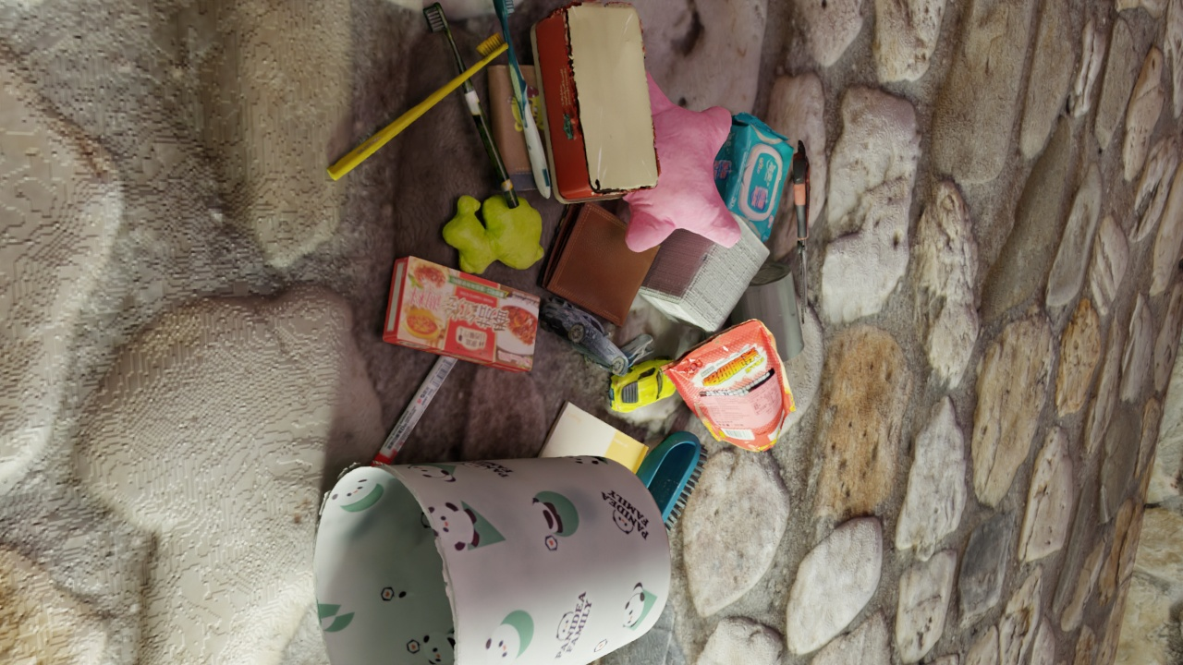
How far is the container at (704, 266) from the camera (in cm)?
93.7
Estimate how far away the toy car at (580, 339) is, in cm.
87.1
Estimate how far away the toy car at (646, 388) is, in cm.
95.9
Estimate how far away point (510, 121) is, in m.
0.778
